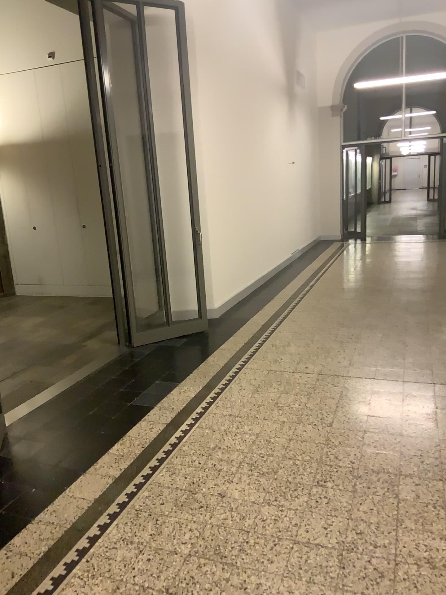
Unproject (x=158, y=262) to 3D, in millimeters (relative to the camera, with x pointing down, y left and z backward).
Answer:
(-273, 618, -4754)

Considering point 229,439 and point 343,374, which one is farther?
point 343,374

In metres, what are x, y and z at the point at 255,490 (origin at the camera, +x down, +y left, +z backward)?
(0.98, -0.16, -2.42)

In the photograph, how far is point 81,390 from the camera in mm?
3723

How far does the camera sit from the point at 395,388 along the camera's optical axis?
345cm

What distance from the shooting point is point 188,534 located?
84.4 inches

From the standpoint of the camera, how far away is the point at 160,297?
482cm

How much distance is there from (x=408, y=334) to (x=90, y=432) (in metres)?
2.96

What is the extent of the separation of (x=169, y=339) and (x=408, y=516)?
10.0 feet

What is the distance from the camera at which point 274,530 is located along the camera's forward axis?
2135mm

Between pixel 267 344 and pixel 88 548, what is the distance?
107 inches

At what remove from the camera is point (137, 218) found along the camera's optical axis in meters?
4.64

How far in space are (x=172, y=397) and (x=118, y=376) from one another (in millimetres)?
644

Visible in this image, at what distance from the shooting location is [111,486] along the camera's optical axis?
2.51 meters

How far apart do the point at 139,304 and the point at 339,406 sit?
2.23 m

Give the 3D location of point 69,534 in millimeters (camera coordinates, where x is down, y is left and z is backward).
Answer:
(1022, 639, -2070)

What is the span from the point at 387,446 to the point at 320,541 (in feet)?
2.83

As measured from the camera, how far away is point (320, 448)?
9.03 feet

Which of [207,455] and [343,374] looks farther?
[343,374]

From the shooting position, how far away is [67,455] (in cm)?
282
